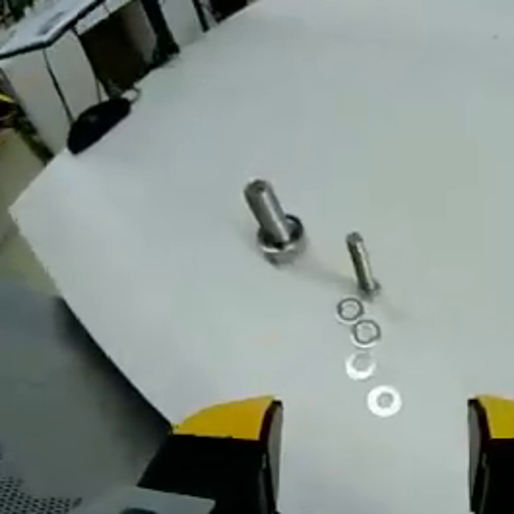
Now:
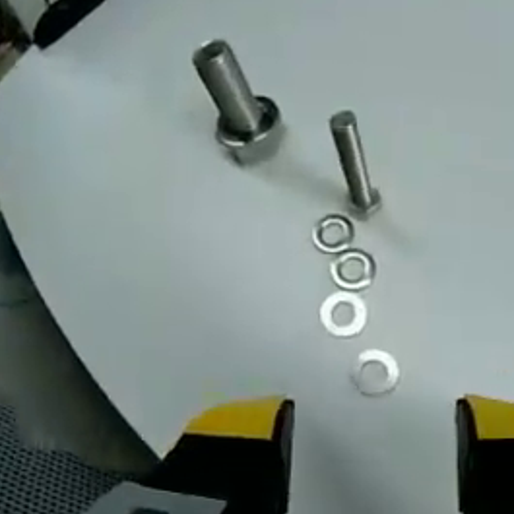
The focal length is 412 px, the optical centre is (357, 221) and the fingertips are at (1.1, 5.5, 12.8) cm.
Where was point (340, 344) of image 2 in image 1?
[357, 385]
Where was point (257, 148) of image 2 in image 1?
[288, 253]
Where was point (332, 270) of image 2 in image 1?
[350, 335]
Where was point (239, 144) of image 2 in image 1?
[274, 251]
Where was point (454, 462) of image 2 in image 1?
[466, 465]
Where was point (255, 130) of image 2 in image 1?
[286, 241]
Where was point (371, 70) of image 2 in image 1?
[369, 176]
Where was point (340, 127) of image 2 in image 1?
[352, 242]
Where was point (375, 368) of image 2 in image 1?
[384, 399]
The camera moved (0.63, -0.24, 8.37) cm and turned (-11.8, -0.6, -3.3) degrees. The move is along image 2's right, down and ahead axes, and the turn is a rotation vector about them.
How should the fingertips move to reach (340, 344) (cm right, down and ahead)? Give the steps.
Same point in image 1: (357, 385)
Lens distortion: too large to triangulate
Depth by eye ~ 16.3 cm
Right of the camera = (x - centre x) * depth / focal length = (340 - 357) * 16.3 / 412 = -0.7 cm
Down from the camera = (y - centre y) * depth / focal length = (344 - 221) * 16.3 / 412 = 4.9 cm
Offset = (right, down, depth) - fingertips = (-0.7, 4.9, 16.3) - (1.1, 5.5, 12.8) = (-1.8, -0.6, 3.5) cm
If I closed now, would that point be between the fingertips? no
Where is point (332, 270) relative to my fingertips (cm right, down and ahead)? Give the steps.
Same point in image 1: (350, 335)
Lens distortion: too large to triangulate
Depth by eye ~ 17.8 cm
Right of the camera = (x - centre x) * depth / focal length = (332 - 357) * 17.8 / 412 = -1.1 cm
Down from the camera = (y - centre y) * depth / focal length = (270 - 221) * 17.8 / 412 = 2.1 cm
Offset = (right, down, depth) - fingertips = (-1.1, 2.1, 17.8) - (1.1, 5.5, 12.8) = (-2.2, -3.4, 5.0) cm
If I closed now, would that point be between the fingertips? no
